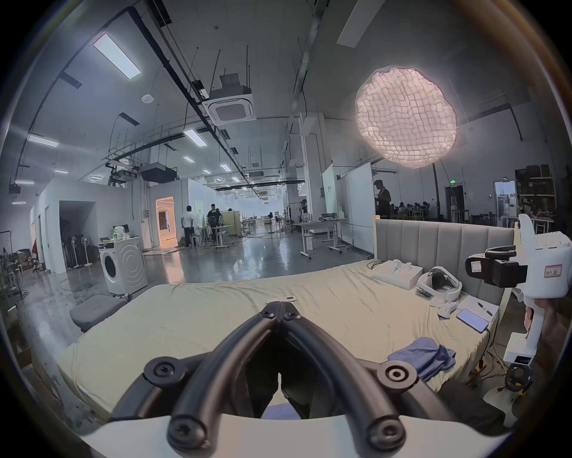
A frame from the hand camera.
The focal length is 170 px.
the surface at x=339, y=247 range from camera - 4.212 m.
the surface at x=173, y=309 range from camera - 0.776 m.
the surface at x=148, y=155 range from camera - 5.281 m.
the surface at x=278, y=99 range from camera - 4.905 m.
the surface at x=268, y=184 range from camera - 7.138 m.
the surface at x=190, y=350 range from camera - 0.466 m.
